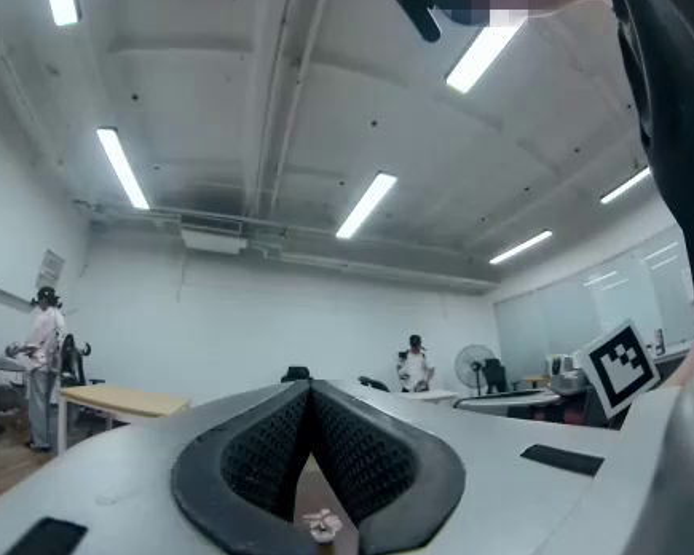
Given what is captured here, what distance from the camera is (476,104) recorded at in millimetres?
2283

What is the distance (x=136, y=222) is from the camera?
10.447 ft

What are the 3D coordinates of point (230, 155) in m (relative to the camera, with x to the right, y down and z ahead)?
(-1.409, -1.527, 2.558)

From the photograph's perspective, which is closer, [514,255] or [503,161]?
[503,161]

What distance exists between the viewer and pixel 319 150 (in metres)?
2.810

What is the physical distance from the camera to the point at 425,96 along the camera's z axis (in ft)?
7.201

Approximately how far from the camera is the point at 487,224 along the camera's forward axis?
4.760 meters

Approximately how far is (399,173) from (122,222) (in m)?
4.717

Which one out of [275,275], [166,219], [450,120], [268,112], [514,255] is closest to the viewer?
[268,112]

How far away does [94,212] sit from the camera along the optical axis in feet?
8.272

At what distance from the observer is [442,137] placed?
276.4cm

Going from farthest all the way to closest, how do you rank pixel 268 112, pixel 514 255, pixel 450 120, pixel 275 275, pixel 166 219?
1. pixel 514 255
2. pixel 275 275
3. pixel 166 219
4. pixel 450 120
5. pixel 268 112

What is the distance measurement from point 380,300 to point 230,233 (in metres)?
2.859

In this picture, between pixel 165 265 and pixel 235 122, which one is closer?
pixel 235 122

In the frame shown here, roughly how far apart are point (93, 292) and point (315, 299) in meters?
3.696

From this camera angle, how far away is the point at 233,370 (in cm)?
318.1

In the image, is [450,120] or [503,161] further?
[503,161]

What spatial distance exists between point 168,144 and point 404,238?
4531mm

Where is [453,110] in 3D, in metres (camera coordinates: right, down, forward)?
(1.287, -1.863, 2.372)

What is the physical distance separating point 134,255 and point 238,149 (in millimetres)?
2548

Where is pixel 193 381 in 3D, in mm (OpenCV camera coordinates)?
(-2128, 1548, 2899)

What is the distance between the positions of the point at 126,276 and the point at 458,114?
17.027ft

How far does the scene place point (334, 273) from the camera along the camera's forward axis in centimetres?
435.8
